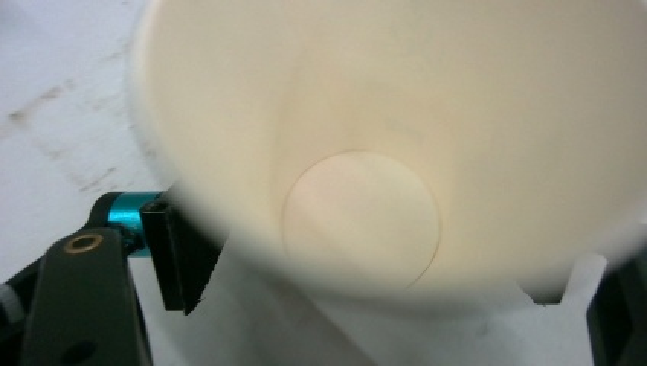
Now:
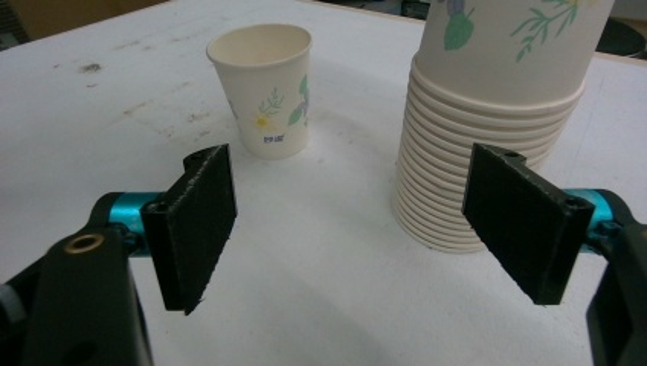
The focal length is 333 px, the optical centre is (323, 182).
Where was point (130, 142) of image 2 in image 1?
[18, 215]
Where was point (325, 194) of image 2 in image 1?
out of view
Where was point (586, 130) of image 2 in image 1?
out of view
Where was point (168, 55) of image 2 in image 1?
out of view
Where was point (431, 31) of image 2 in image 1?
out of view
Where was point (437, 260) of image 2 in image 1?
out of view
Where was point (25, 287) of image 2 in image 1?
on the gripper
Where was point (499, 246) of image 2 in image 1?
on the gripper
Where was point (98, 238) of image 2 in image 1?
on the gripper
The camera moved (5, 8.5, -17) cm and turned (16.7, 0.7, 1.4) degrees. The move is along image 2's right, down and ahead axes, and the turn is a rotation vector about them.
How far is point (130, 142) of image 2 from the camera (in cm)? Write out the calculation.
Same point in image 1: (18, 215)
Lens distortion: small
With the camera's turn undone = (18, 215) rotated by (-16.7, -0.7, -1.4) degrees = (-12, 329)
Parallax in y = 329 − 142 = 187 px
Pixels from centre = 329 − 182 = 147 px
Depth = (focal length × move down − pixels from centre × move ahead) / parallax = (333 × 8.5 − 147 × (-17)) / 187 = (2830.5 − (-2499)) / 187 = 5329.5 / 187 = 28.5 cm
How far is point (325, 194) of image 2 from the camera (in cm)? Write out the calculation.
Same point in image 1: out of view, so can't triangulate
Depth by eye ≈ 22.6 cm
